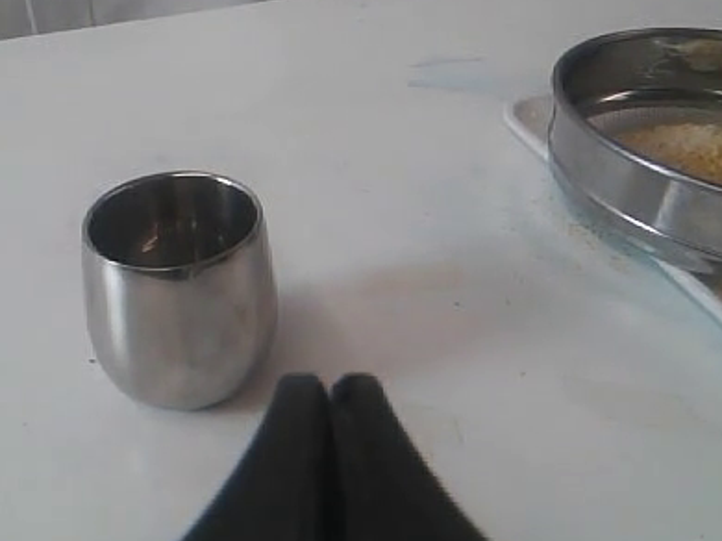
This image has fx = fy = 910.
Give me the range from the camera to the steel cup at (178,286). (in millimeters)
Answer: 313 millimeters
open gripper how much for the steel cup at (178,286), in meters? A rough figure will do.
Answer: 0.07 meters
